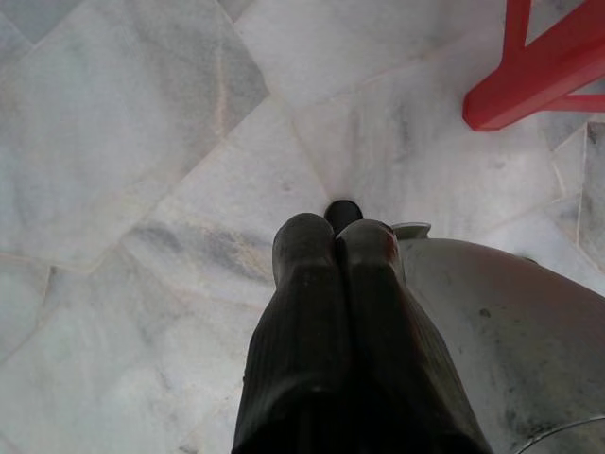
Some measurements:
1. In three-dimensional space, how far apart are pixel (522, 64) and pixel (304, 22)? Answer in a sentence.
The direct distance between pixel (522, 64) and pixel (304, 22) works out to 33.7 centimeters.
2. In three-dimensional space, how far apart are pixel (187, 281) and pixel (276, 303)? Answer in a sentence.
The direct distance between pixel (187, 281) and pixel (276, 303) works out to 62.2 centimeters.
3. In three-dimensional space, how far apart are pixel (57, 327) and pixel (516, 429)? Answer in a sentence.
The direct distance between pixel (57, 327) and pixel (516, 429) works out to 75.5 centimeters.
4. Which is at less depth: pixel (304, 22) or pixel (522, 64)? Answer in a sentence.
Out of pixel (304, 22) and pixel (522, 64), closest to the camera is pixel (522, 64).
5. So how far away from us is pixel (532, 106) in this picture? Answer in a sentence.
The range from the camera to pixel (532, 106) is 51.7 centimeters.
